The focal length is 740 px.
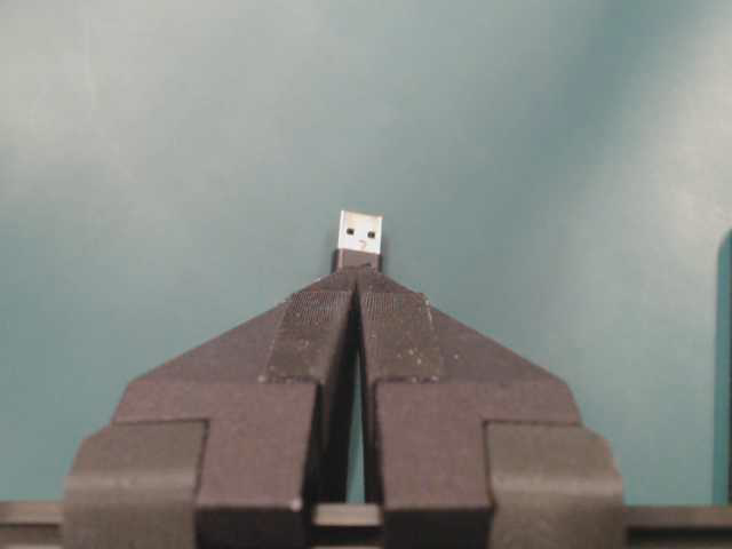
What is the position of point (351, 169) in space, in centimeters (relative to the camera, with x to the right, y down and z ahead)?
(-0.3, -2.9, 18.6)

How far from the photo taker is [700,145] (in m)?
0.182

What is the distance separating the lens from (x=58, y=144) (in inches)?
7.08

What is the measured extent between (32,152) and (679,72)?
163 mm

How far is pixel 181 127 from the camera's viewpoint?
185 mm

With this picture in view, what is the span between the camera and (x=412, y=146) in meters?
0.188

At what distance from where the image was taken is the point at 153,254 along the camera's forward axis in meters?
0.175

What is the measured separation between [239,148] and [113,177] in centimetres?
3.1

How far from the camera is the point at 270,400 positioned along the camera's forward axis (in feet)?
0.269

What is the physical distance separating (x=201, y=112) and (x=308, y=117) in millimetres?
27

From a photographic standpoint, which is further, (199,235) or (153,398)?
(199,235)

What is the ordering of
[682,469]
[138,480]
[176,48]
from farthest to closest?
[176,48] > [682,469] > [138,480]

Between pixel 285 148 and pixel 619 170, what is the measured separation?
0.271 ft

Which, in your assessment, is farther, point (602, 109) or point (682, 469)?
point (602, 109)

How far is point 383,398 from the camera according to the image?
3.24 inches

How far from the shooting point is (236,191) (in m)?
0.182

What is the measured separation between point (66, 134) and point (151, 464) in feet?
0.435

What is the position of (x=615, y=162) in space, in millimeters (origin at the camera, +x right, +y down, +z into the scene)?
(62, -30, 183)

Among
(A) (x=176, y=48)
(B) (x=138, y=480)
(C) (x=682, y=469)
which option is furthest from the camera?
(A) (x=176, y=48)

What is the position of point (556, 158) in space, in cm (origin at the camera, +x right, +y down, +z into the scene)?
(4.8, -3.1, 18.5)

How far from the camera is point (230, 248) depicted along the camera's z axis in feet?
0.582

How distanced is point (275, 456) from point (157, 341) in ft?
0.342
